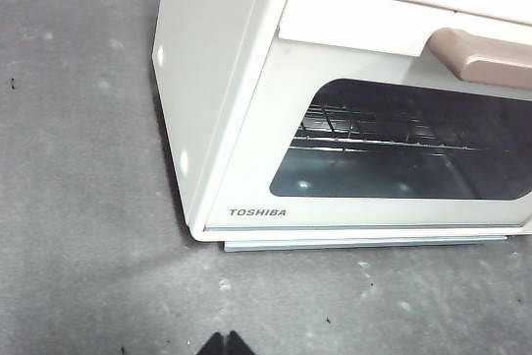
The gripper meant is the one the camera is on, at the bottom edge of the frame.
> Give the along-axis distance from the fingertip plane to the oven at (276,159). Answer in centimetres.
15.3
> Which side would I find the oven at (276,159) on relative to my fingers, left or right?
right
